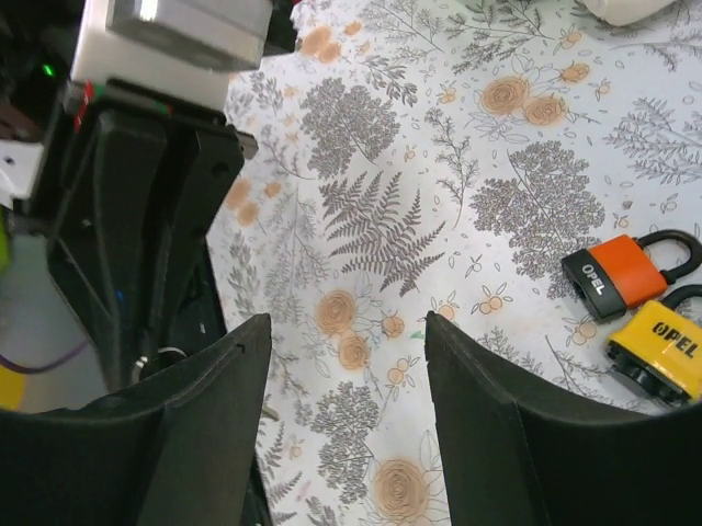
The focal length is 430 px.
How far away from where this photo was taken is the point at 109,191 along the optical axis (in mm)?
163

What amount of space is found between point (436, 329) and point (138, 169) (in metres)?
0.125

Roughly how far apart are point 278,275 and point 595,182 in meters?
0.280

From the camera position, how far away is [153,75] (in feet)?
0.538

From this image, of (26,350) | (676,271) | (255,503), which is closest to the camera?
(676,271)

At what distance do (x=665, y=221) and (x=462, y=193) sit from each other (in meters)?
0.140

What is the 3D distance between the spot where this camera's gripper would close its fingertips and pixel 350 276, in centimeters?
23.0

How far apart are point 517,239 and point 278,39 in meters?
0.230

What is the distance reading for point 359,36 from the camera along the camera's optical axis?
498 millimetres

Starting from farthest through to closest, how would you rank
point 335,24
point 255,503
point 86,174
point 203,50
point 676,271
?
point 335,24 → point 255,503 → point 676,271 → point 86,174 → point 203,50

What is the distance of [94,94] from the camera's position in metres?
0.151

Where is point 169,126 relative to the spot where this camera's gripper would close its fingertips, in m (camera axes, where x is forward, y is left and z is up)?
(0.020, 0.070, 0.075)

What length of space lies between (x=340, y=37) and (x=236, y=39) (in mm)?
428

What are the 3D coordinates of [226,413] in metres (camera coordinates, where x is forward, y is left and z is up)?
(0.096, 0.028, -0.033)

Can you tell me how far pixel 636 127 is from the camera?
0.304m

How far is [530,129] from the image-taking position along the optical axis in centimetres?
34.5

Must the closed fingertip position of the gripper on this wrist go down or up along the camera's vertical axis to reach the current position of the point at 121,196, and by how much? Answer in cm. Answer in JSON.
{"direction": "up", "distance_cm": 4.7}

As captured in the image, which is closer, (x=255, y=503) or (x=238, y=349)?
(x=238, y=349)

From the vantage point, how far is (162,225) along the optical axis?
0.622 feet

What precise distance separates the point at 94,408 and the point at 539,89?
1.269ft

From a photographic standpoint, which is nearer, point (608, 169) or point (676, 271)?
point (676, 271)

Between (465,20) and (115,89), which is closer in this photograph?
(115,89)

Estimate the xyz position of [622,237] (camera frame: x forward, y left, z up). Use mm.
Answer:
(267, -170, 19)

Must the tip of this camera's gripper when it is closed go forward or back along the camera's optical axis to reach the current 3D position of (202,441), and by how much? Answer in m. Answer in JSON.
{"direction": "back", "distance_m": 0.068}

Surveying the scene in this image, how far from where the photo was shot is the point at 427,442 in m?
0.296

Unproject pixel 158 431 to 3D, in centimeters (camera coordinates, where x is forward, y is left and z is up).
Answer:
(6.3, 2.8, -2.4)

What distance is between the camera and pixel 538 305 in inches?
11.55
